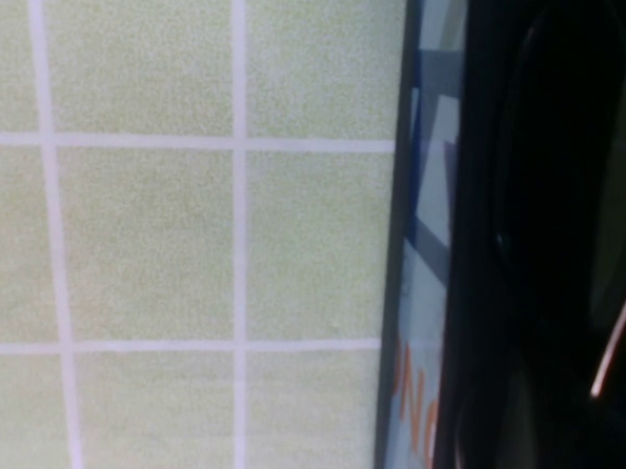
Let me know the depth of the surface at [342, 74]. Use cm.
About 13.1 cm
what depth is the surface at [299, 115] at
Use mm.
About 133 mm
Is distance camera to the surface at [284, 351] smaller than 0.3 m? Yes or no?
Yes
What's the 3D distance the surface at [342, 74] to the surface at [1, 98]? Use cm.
About 6.8 cm
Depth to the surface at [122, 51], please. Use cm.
About 12.7 cm
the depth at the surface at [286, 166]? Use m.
About 0.136 m
